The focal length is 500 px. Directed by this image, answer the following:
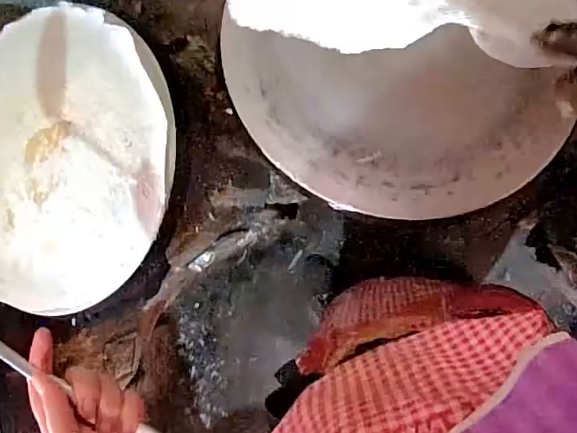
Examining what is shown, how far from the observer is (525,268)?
47.74 inches

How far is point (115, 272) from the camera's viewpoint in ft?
1.764

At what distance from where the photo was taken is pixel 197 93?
2.072 feet

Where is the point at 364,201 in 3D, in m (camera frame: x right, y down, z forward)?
(0.074, -0.015, 0.489)

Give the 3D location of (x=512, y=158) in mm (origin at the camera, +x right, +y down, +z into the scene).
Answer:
(219, -58, 459)

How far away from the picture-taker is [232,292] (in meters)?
1.392

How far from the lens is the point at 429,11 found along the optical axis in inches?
17.64

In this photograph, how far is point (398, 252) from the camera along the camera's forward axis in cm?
131.2

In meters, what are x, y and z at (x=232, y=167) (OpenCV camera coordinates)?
(-0.084, -0.073, 0.747)

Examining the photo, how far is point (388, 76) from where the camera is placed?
18.66 inches

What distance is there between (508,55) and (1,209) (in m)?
0.609

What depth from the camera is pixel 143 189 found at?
0.526m

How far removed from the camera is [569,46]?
0.354 meters
